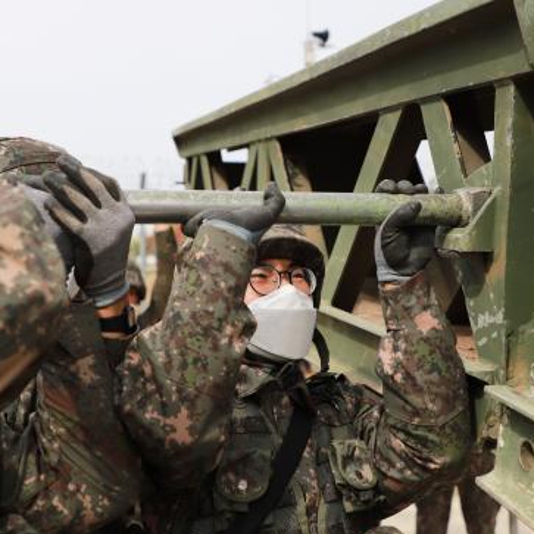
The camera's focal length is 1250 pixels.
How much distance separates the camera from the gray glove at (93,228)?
80.8 inches.
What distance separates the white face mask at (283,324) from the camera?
102.6 inches.
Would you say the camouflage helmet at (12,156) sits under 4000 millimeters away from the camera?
Yes.
